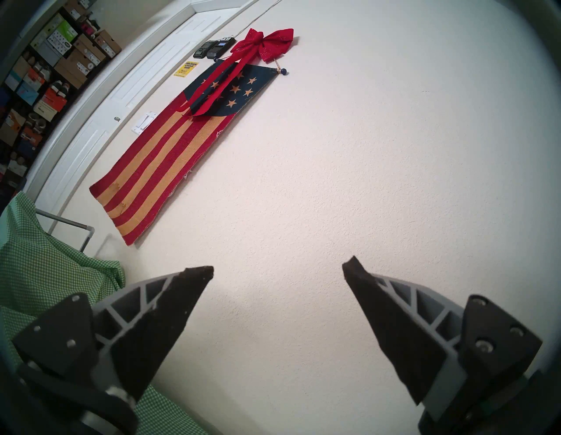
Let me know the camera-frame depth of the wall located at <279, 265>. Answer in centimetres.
43.9 centimeters.
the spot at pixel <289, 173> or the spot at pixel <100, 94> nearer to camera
The spot at pixel <289, 173>.
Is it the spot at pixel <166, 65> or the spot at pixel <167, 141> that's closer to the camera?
The spot at pixel <167, 141>.
